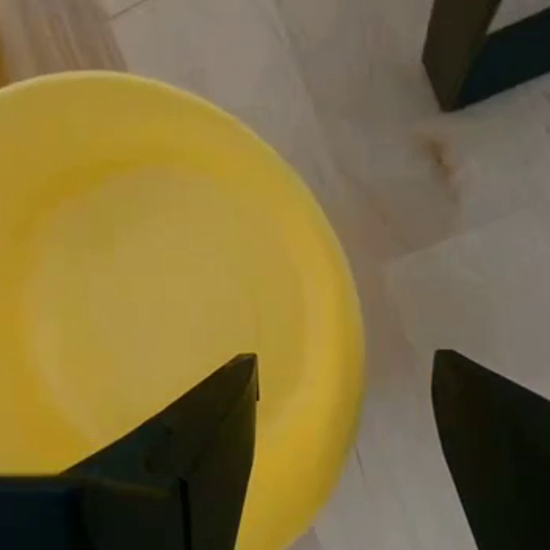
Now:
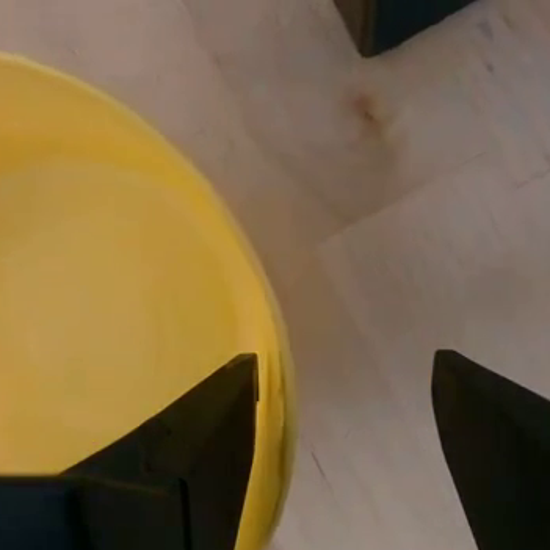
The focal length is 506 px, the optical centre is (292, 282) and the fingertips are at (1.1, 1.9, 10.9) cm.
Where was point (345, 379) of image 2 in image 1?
[393, 387]
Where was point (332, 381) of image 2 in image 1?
[382, 387]
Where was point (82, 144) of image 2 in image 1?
[198, 156]
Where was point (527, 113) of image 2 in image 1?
out of view
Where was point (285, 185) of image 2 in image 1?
[360, 211]
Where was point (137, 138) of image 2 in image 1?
[243, 156]
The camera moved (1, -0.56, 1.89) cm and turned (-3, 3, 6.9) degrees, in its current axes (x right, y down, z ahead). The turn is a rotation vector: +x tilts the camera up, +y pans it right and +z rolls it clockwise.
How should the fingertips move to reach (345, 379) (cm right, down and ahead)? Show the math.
Same point in image 1: (393, 387)
Lens distortion: small
Without the rotation = (393, 387) rotated by (3, -3, -6.9) degrees = (375, 348)
Shift in y = 348 − 379 = -31 px
Pixels from centre = 348 − 282 = 66 px
Depth = (focal length × move down − pixels from centre × move ahead) ÷ shift = (506 × (-0.56) − 66 × 1.89) ÷ (-31) = (-283.36 − 124.74) ÷ (-31) = -408.1 ÷ (-31) = 13.2 cm
Right of the camera = (x − centre x) × depth ÷ focal length = (345 − 292) × 13.2 ÷ 506 = 1.4 cm
Down from the camera = (y − centre y) × depth ÷ focal length = (379 − 282) × 13.2 ÷ 506 = 2.5 cm
Offset = (right, down, depth) − fingertips = (1.4, 2.5, 13.2) − (1.1, 1.9, 10.9) = (0.3, 0.6, 2.3) cm
Between the fingers? no
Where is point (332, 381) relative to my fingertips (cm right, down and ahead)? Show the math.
Same point in image 1: (382, 387)
Lens distortion: small
Without the rotation = (382, 387) rotated by (3, -3, -6.9) degrees = (364, 349)
Shift in x = 364 − 332 = 32 px
Pixels from centre = 364 − 292 = 72 px
Depth = (focal length × move right − pixels from centre × move ahead) ÷ shift = (506 × 1 − 72 × 1.89) ÷ 32 = (506 − 136.08) ÷ 32 = 369.92 ÷ 32 = 11.6 cm
Right of the camera = (x − centre x) × depth ÷ focal length = (332 − 292) × 11.6 ÷ 506 = 0.9 cm
Down from the camera = (y − centre y) × depth ÷ focal length = (381 − 282) × 11.6 ÷ 506 = 2.3 cm
Offset = (right, down, depth) − fingertips = (0.9, 2.3, 11.6) − (1.1, 1.9, 10.9) = (-0.2, 0.4, 0.7) cm
Between the fingers? yes
